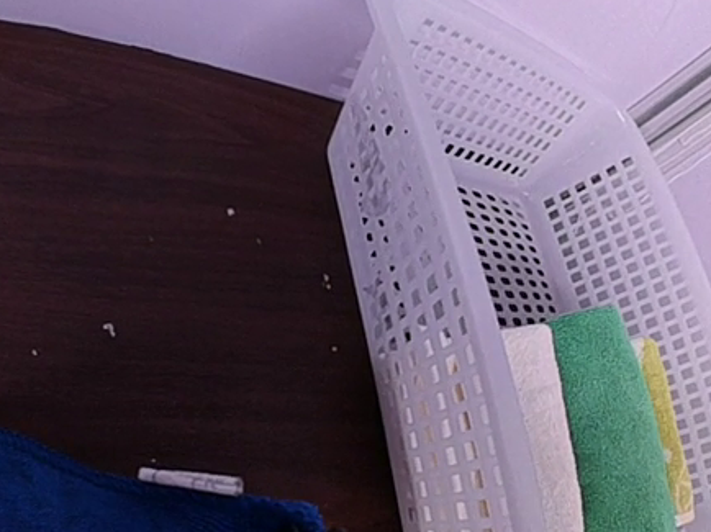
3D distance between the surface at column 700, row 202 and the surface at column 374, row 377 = 0.318 metres
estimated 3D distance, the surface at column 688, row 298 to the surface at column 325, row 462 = 0.269 metres
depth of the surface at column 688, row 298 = 0.335 metres
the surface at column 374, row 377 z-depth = 0.260 metres
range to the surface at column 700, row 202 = 0.391 metres
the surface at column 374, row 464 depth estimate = 0.249 metres
